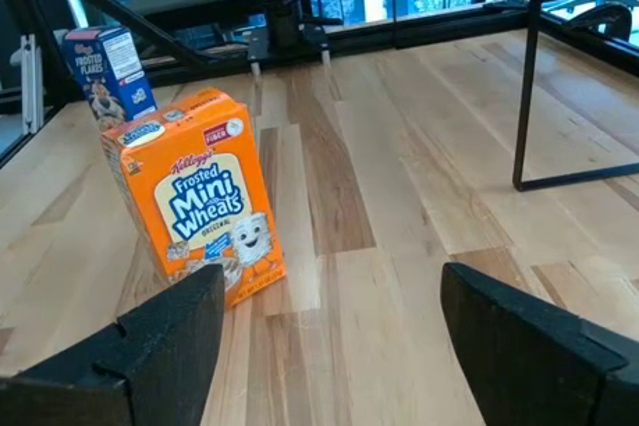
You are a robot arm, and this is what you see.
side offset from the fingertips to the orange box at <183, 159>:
0.07 m to the left
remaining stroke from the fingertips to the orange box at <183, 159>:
0.13 m
